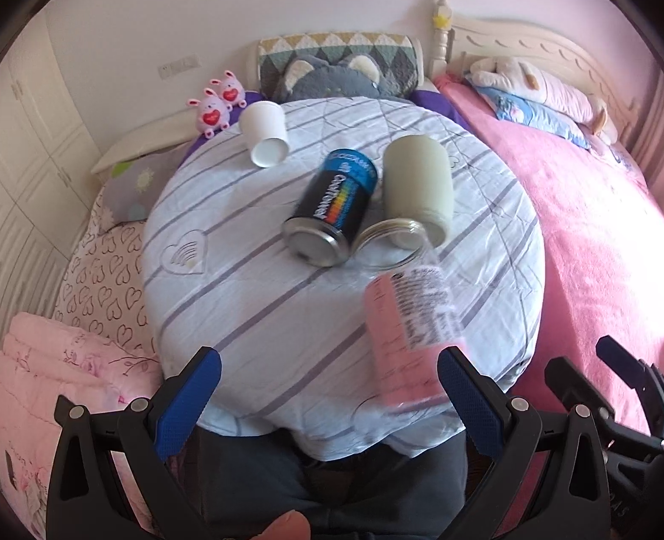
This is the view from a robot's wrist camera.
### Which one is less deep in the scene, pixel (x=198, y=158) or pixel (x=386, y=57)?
pixel (x=198, y=158)

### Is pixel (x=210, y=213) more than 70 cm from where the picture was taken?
No

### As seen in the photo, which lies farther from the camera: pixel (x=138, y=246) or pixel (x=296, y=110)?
pixel (x=138, y=246)

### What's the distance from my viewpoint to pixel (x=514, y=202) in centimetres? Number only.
28.4

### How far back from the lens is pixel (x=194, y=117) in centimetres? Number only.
104.5

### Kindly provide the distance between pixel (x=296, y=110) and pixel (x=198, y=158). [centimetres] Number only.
20.6

